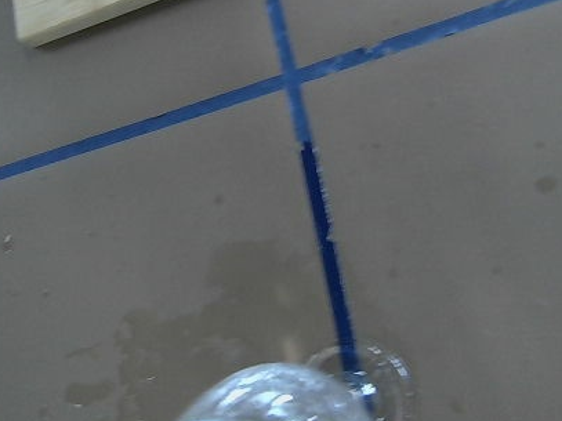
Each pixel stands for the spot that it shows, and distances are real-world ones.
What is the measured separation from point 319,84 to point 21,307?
0.263 meters

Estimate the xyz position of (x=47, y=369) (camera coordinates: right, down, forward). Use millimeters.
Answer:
(-162, 110, 441)

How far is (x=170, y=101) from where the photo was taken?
0.431 meters

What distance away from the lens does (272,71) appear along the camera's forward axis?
16.16 inches

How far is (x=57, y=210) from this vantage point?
0.450 m

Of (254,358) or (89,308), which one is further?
(89,308)

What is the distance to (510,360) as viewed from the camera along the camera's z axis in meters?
0.356

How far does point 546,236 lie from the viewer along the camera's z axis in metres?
0.355

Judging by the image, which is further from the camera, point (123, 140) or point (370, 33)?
point (123, 140)

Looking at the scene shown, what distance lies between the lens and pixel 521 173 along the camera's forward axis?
1.186 feet

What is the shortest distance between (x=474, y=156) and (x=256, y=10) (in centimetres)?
16.9

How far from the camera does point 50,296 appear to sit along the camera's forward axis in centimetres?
44.6

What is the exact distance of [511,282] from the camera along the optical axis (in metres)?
0.358

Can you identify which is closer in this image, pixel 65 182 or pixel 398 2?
pixel 398 2

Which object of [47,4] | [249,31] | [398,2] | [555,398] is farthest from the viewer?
[47,4]

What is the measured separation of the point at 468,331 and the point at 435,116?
4.88 inches

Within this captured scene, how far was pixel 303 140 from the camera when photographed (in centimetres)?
40.1

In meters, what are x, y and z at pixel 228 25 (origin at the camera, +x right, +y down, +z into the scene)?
(-0.035, -0.124, 0.423)

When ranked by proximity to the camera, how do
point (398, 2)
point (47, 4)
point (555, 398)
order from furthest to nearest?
1. point (47, 4)
2. point (398, 2)
3. point (555, 398)

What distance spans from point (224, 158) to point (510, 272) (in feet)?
0.606

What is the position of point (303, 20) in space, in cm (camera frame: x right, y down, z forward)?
(1.4, -12.3, 40.7)

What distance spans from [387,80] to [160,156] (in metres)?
0.157

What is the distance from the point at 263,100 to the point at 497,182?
0.151m
